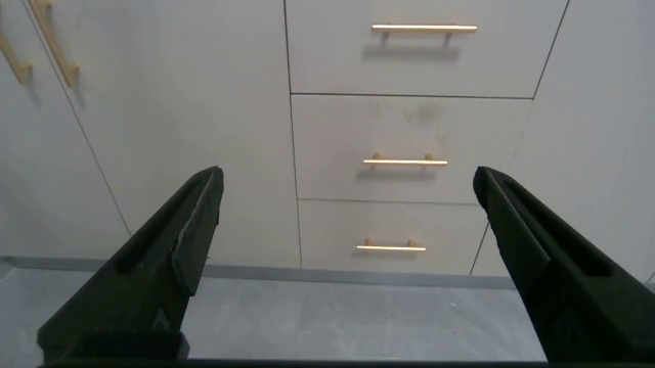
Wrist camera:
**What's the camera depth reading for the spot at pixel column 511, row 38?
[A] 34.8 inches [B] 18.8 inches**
B

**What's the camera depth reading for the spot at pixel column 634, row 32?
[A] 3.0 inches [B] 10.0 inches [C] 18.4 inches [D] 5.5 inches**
C

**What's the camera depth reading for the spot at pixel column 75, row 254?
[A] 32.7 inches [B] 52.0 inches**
A

